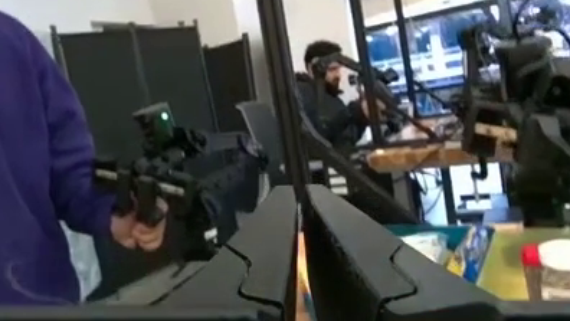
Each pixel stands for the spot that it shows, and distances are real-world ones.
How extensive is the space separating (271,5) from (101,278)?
107.57 inches

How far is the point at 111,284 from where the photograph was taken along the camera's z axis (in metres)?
3.080

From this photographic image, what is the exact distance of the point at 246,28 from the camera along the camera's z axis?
14.529 feet

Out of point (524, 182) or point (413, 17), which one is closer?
point (524, 182)

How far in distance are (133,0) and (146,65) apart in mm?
1438

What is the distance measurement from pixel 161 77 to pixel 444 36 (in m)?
2.881

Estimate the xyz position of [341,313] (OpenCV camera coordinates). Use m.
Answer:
(0.010, 0.027, 0.086)

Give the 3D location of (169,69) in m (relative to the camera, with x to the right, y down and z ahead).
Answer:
(-0.889, -0.697, 3.510)

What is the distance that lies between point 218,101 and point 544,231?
3331mm

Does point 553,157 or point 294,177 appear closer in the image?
point 553,157

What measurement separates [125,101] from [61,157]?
2.673m

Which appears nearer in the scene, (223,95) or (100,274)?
(100,274)

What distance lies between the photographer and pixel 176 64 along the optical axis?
3.576 m

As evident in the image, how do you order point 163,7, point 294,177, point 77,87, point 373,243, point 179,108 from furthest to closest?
point 163,7 → point 179,108 → point 77,87 → point 294,177 → point 373,243

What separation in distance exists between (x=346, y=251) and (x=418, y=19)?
5091 mm

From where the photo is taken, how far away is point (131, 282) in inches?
126.21

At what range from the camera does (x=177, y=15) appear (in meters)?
4.519

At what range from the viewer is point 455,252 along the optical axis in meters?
0.566

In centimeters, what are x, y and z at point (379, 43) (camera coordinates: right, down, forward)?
(85.5, -106.9, 425.2)

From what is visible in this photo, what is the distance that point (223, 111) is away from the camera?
3.791 metres

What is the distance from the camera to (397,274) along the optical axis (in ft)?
0.224

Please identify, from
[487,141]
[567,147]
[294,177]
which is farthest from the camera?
[294,177]

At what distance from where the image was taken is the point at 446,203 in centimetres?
282.9
